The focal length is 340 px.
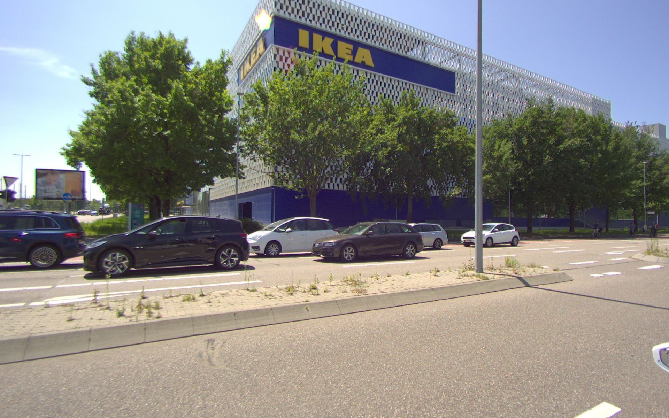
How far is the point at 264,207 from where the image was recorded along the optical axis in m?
42.3

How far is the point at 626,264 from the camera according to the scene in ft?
34.4

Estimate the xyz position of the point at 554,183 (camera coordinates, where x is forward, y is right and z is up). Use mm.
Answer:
(39168, 24796, 3110)

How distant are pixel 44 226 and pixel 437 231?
662 inches

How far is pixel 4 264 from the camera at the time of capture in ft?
33.6

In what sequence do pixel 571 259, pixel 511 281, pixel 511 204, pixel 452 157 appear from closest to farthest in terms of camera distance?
1. pixel 511 281
2. pixel 571 259
3. pixel 452 157
4. pixel 511 204

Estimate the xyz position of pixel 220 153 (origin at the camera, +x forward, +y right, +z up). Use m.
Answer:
(25.44, -8.64, 4.13)

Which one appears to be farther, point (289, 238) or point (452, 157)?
point (452, 157)

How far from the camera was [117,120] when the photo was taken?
22.0 metres

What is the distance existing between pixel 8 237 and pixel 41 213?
0.98 metres

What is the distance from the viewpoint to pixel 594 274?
8488 millimetres

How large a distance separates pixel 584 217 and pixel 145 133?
80744 mm

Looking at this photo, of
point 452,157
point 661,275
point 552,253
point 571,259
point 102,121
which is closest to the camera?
point 661,275

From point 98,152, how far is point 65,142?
1822 mm

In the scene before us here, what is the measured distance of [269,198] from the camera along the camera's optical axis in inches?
1612

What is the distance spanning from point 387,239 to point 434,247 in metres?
5.72

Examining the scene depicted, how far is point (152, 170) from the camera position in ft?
89.3

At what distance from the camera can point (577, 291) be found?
6713mm

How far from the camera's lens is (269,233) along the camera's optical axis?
45.8 ft

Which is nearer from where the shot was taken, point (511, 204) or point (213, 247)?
point (213, 247)

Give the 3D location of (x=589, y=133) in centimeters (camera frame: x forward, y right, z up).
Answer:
(4416, 3250, 969)

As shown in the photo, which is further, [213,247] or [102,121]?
[102,121]

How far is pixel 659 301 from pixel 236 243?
973 centimetres
